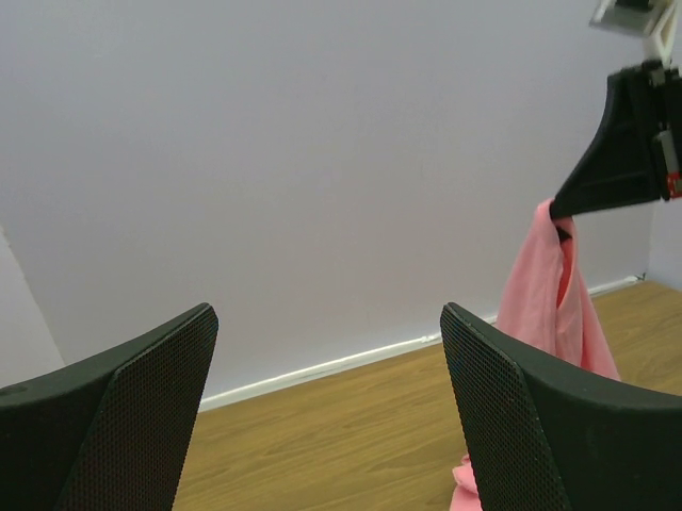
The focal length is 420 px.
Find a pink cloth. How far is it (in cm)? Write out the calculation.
Location: (548, 313)
Edge pixels: (499, 314), (586, 289)
Size in pixels = √((586 - 499)² + (314 - 289)²) = 91 px
Physical size ≈ 7.7 cm
Depth = focal length × physical size / size in pixels = 420 × 7.7 / 91 = 35.5 cm
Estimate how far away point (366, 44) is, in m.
0.640
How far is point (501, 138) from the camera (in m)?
0.753
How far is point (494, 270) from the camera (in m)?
0.840
